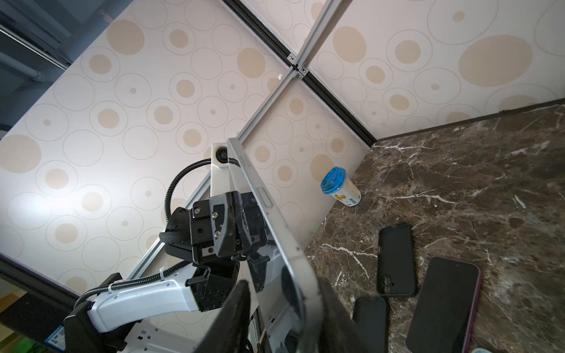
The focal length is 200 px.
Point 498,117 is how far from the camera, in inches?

16.3

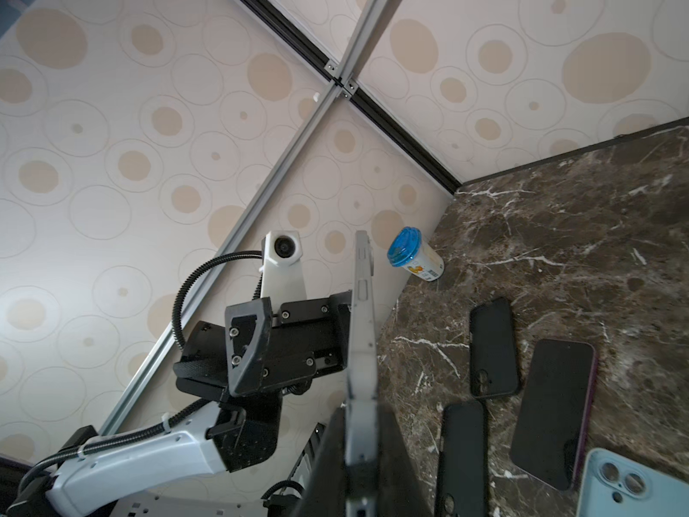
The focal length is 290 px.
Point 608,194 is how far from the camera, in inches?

15.4

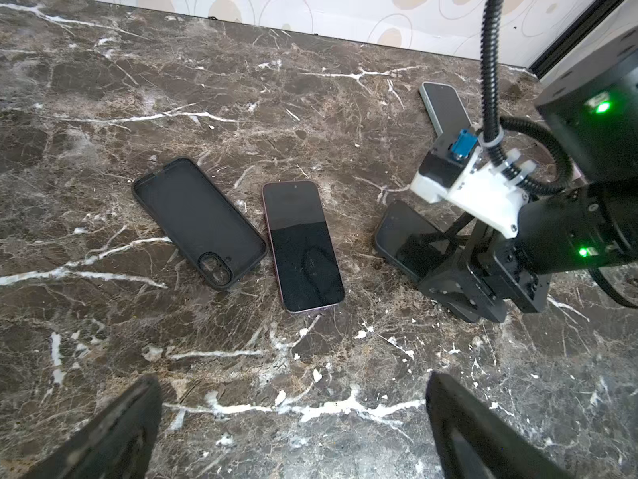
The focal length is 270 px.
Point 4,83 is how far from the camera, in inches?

10.7

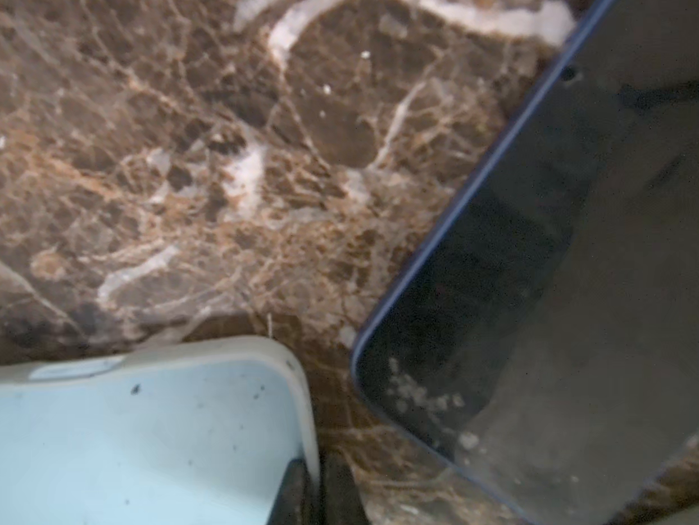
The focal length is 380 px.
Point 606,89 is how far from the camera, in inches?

3.0

